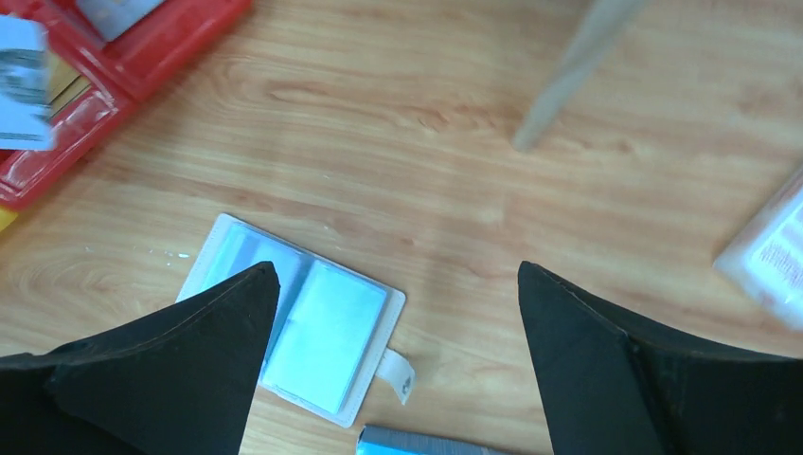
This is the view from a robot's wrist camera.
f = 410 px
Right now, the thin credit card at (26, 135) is 6.3 inches from the gripper tips.
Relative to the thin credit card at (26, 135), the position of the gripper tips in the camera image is lower.
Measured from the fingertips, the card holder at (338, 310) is 6.2 inches away.
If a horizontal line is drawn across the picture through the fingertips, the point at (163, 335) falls below it.
